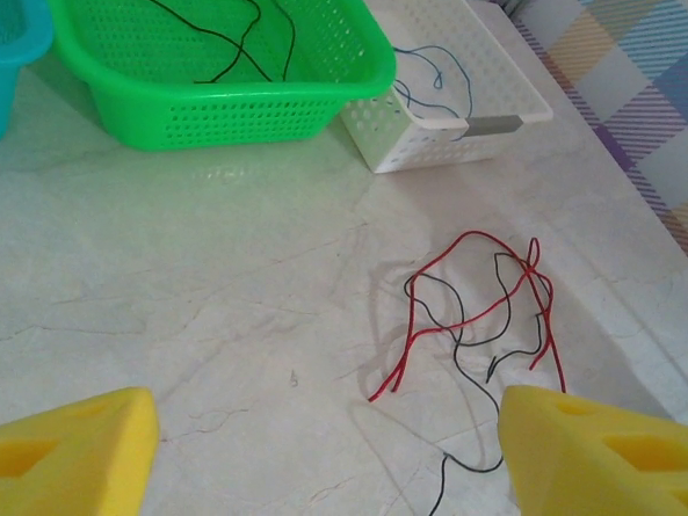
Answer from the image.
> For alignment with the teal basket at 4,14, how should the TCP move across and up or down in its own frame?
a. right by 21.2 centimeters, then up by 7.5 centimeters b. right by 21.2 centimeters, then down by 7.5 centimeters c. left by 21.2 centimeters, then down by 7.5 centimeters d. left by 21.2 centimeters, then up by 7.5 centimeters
d. left by 21.2 centimeters, then up by 7.5 centimeters
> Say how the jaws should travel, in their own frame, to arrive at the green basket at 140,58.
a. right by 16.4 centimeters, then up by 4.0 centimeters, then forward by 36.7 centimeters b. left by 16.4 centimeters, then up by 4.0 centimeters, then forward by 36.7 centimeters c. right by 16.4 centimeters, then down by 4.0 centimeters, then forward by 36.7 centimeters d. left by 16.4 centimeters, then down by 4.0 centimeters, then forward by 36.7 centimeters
b. left by 16.4 centimeters, then up by 4.0 centimeters, then forward by 36.7 centimeters
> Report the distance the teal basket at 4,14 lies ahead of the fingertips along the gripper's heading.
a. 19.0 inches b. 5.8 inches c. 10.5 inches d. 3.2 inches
c. 10.5 inches
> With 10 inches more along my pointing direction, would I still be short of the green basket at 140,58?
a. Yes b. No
a. Yes
